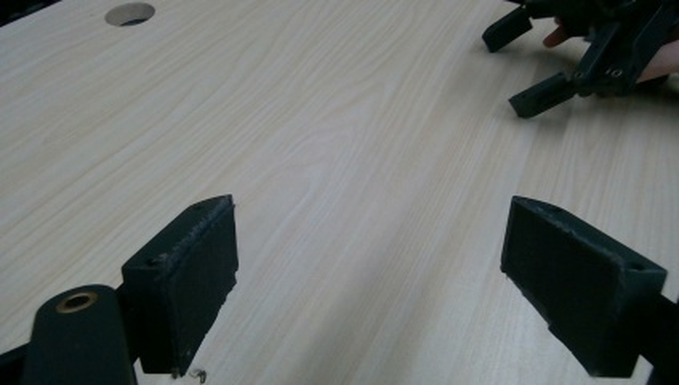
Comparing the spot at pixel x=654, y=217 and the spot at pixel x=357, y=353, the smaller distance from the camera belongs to the spot at pixel x=357, y=353.
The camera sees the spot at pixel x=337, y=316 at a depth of 18.8 cm.
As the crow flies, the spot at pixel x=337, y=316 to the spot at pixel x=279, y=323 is 3.1 cm.
